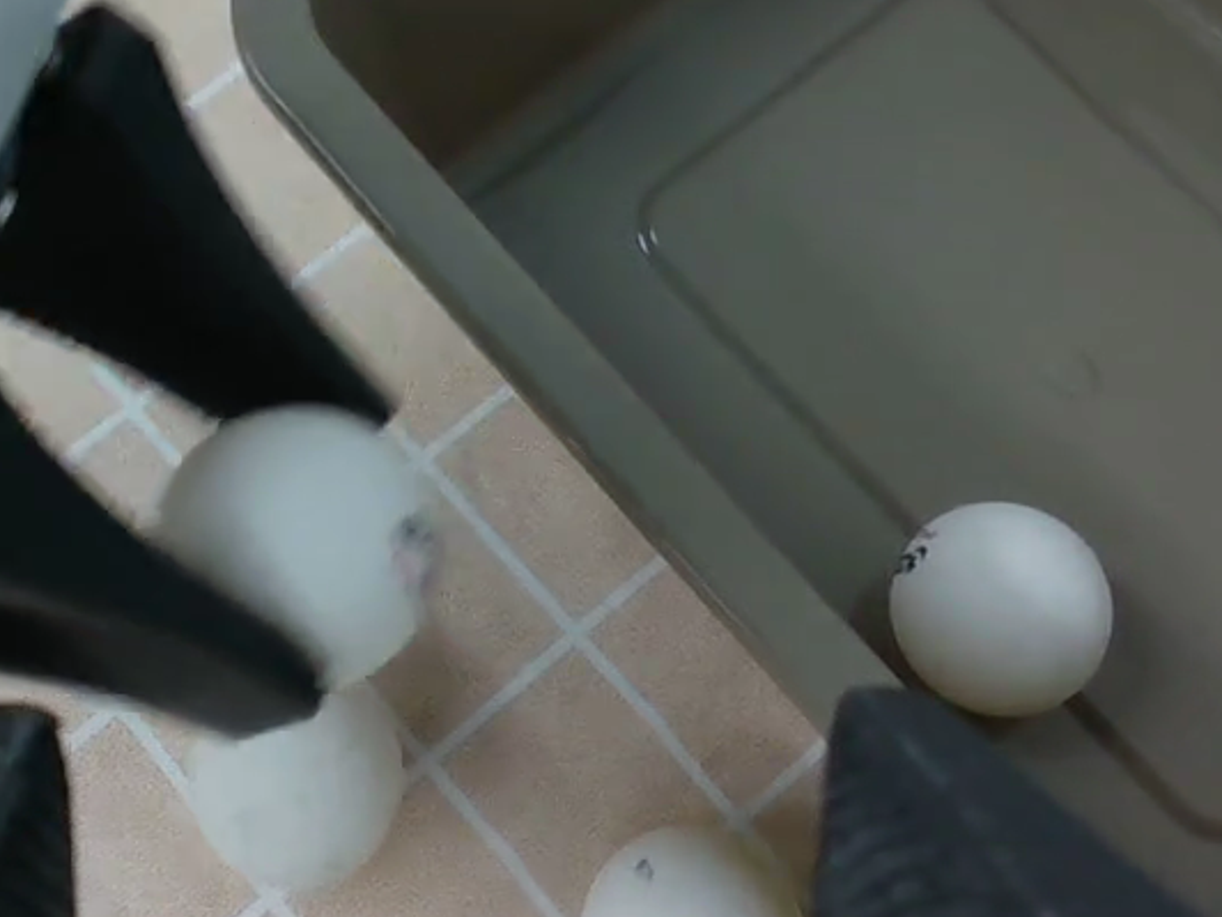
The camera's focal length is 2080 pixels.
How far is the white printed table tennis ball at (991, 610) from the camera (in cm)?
37.5
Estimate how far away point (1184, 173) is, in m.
0.455
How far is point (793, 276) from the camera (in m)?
0.445
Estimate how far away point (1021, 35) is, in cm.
46.7
